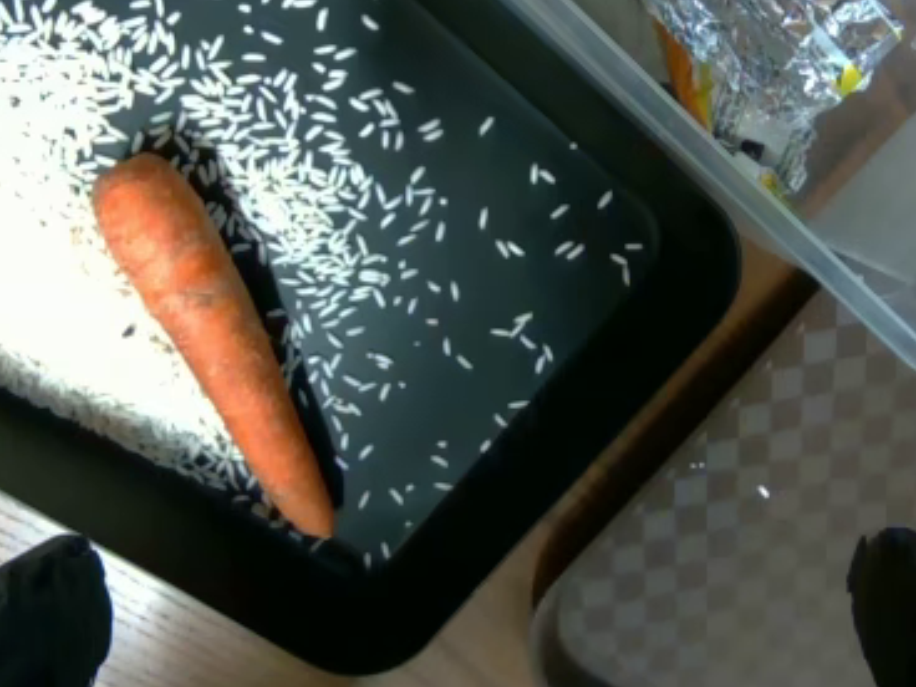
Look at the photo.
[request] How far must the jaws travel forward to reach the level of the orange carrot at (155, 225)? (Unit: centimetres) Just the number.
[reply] 13.3
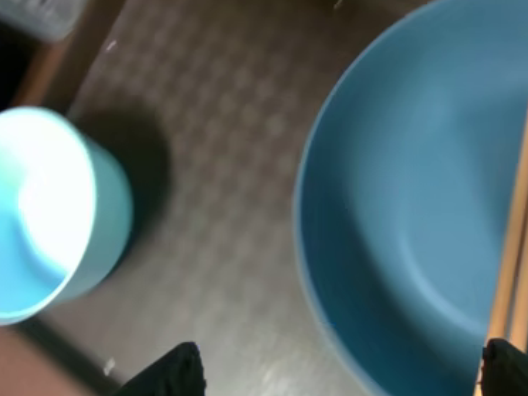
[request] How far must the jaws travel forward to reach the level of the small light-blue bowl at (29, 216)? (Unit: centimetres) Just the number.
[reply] 20.5
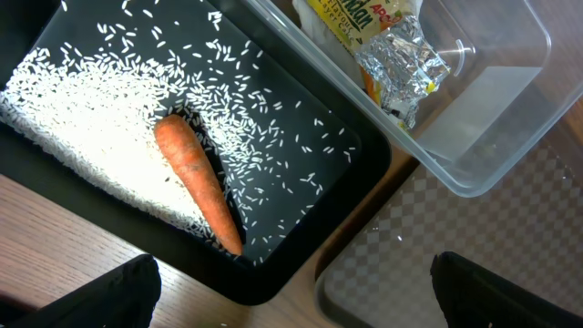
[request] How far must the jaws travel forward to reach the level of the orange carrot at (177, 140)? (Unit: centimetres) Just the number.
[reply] 13.3
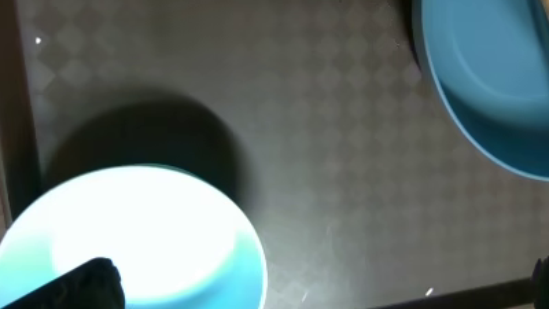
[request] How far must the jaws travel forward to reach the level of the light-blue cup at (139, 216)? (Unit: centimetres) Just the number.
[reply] 12.3
